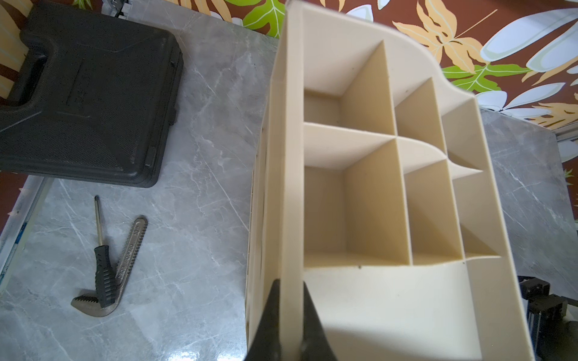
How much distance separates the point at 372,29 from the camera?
0.124 metres

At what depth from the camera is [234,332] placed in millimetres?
303

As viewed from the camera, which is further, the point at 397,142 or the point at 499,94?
the point at 499,94

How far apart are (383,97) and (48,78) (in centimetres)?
40.4

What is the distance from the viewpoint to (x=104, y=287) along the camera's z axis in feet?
0.863

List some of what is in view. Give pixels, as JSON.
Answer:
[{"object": "beige organizer", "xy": [375, 202]}]

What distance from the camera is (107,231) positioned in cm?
29.5

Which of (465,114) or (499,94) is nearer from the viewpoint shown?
(465,114)

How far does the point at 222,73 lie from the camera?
39.4 cm

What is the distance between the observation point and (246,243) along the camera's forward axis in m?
0.334

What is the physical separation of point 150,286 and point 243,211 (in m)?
0.163

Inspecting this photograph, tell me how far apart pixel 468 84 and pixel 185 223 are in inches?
27.84

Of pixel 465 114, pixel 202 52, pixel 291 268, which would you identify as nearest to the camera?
pixel 291 268

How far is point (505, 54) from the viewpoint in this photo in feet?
1.400

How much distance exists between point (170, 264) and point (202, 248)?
0.047 metres

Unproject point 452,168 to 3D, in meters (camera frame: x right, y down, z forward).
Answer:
(0.119, -0.007, 0.146)

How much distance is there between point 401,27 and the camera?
40.6cm

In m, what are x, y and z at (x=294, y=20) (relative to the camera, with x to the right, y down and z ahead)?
(0.003, -0.076, 0.104)
